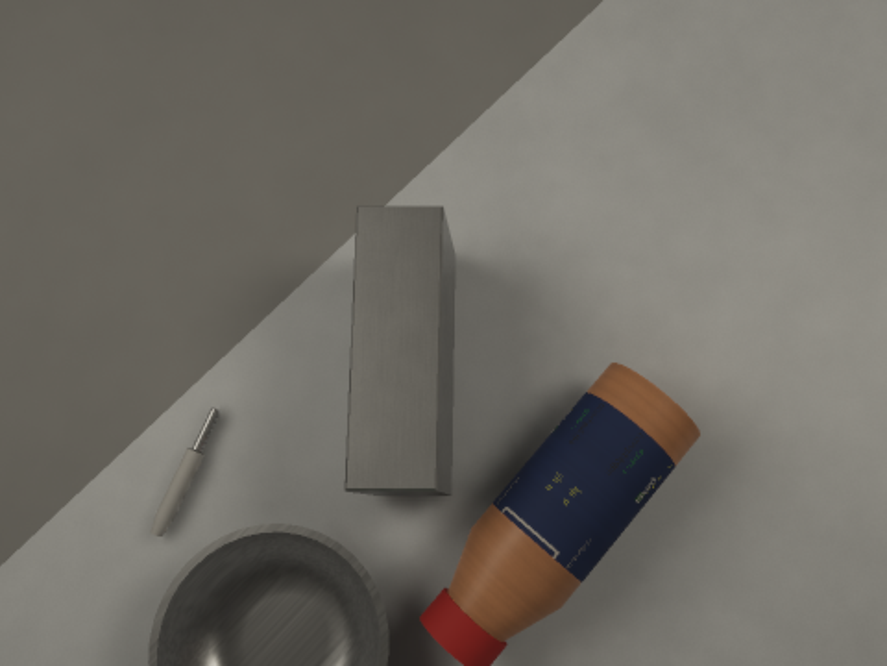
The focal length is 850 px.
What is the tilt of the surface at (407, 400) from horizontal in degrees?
~0 degrees.
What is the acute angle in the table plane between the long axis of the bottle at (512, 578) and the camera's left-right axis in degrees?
~48 degrees.
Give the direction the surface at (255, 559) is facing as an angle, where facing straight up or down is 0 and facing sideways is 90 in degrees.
~48 degrees.
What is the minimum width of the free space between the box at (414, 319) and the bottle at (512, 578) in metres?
~0.015 m.
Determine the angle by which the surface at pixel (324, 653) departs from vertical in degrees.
~90 degrees.
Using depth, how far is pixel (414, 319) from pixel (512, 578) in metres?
~0.093 m.
